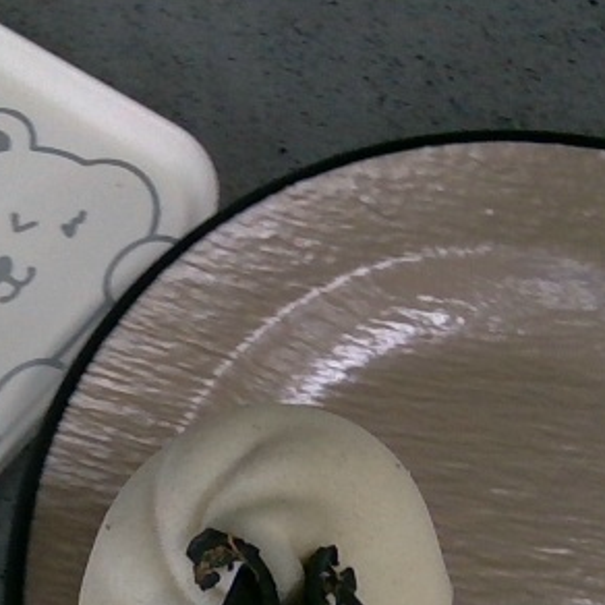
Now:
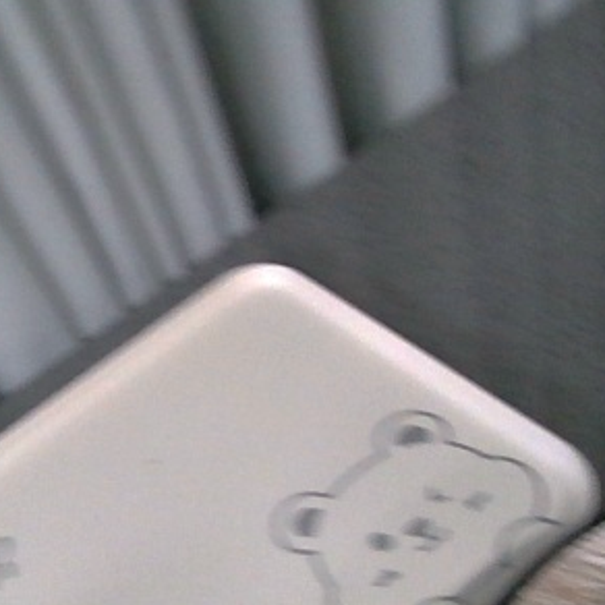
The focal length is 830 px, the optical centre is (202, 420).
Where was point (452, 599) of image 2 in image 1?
[42, 363]
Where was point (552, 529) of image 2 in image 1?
[161, 247]
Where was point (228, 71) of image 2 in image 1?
out of view
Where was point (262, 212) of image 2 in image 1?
out of view
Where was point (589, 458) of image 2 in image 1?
[215, 152]
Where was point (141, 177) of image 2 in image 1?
out of view
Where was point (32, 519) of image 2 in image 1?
out of view
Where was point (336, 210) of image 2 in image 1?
out of view
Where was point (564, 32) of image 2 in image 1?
out of view
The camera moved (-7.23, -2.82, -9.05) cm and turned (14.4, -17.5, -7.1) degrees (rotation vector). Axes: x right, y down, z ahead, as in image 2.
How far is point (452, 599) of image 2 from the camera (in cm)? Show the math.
In image 1: (42, 363)
Lens distortion: small
Corrected for the turn = (42, 363) rotated by (-14.4, 17.5, 7.1) degrees = (293, 570)
Disparity in x = 293 - 452 = -159 px
Pixels from centre = 293 - 202 = 91 px
Depth = (focal length * move right - pixels from centre * move ahead) / disparity = (830 * (-7.23) - 91 * (-9.05)) / (-159) = (-6000.9 - (-823.55)) / (-159) = -5177.35 / (-159) = 32.6 cm
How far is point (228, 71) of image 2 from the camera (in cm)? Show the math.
In image 1: out of view, so can't triangulate
Estimated depth: about 50.3 cm
